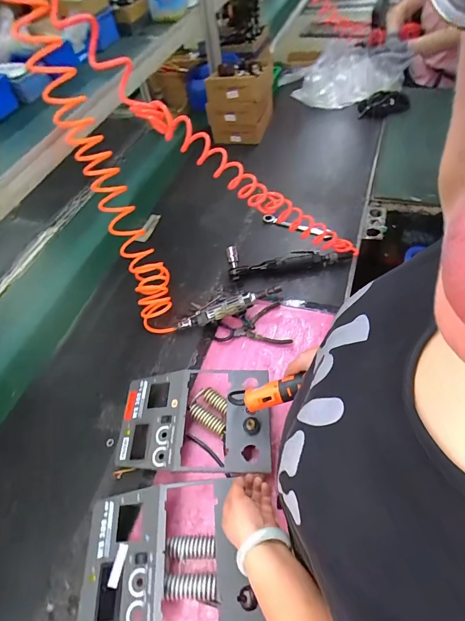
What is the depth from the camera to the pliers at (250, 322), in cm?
87.1
